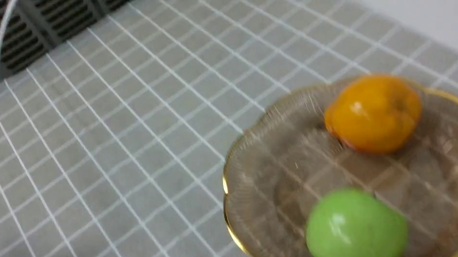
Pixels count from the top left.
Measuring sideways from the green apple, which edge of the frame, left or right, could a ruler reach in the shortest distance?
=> right
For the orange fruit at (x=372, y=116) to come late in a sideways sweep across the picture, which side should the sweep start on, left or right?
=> left
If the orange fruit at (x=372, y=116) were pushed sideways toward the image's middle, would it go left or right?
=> left
